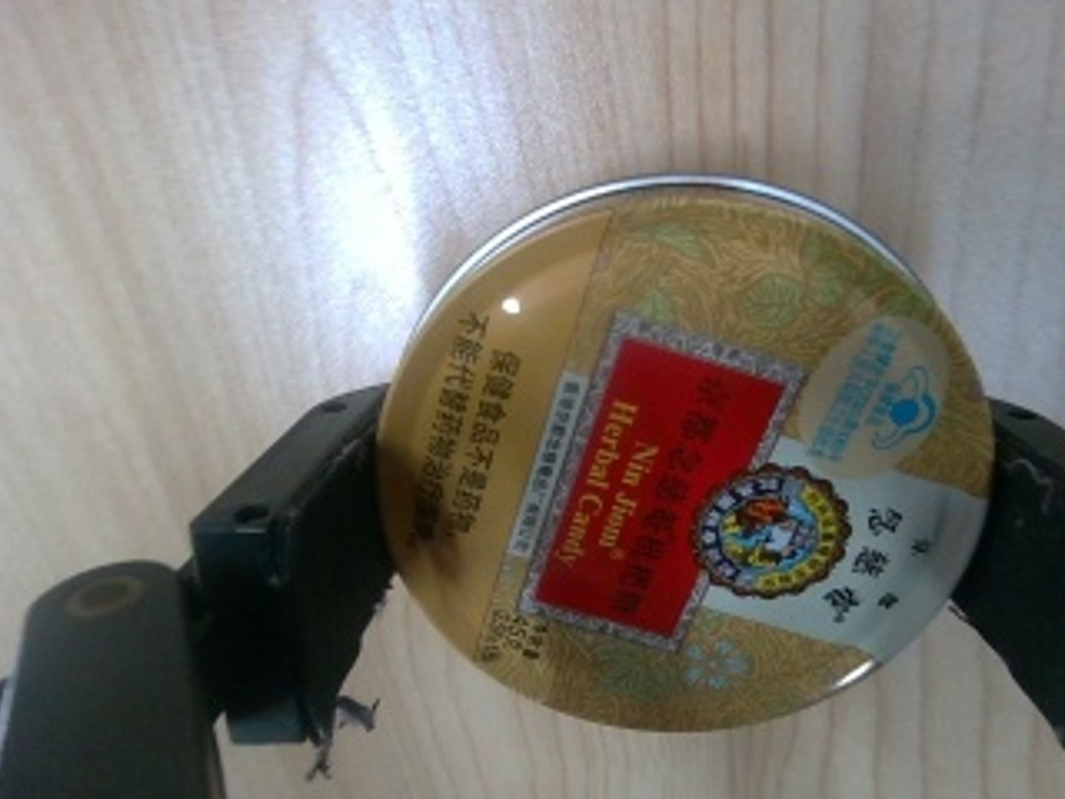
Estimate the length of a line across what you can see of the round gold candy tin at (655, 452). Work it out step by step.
Actual size ≈ 6.6 cm
Endpoints: (381, 452), (990, 452)
Apparent size = 990 − 381 = 609 px
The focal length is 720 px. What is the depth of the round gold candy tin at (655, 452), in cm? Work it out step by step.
Depth = focal length × actual size ÷ apparent size = 720 × 6.6 ÷ 609 = 7.8 cm
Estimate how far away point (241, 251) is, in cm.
10.7
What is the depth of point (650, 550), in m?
0.081
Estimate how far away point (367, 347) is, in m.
0.111
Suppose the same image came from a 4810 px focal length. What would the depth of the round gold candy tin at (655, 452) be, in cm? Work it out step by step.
Depth = focal length × actual size ÷ apparent size = 4810 × 6.6 ÷ 609 = 52.1 cm
